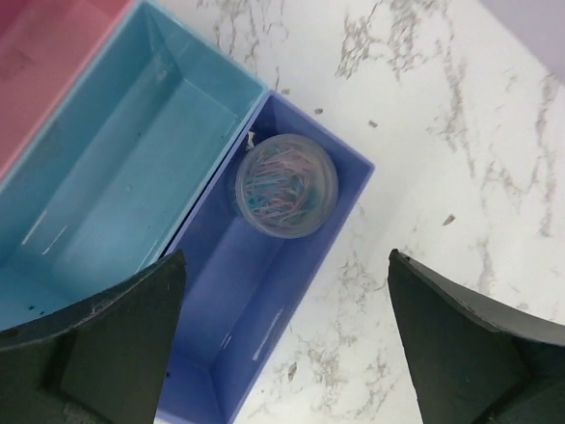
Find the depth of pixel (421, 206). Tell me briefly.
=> Looks like 304 mm.
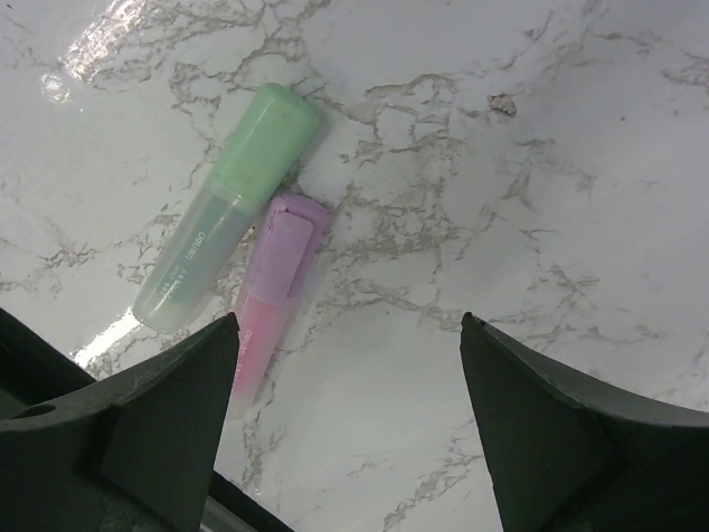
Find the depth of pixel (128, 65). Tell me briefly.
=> Looks like 159 mm.
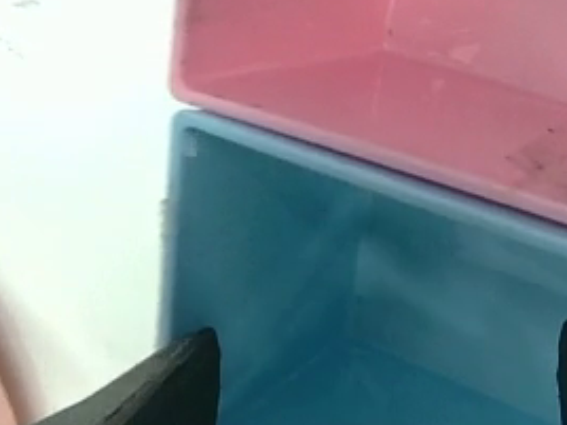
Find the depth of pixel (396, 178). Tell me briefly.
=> Looks like 120 mm.
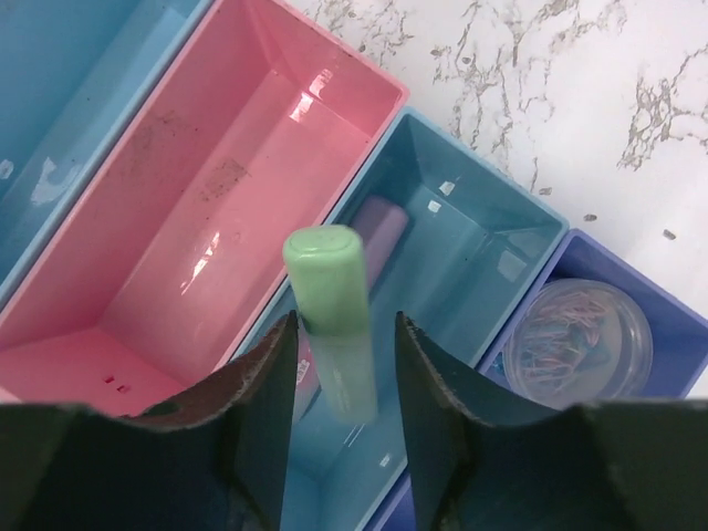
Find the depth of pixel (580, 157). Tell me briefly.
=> Looks like 229 mm.
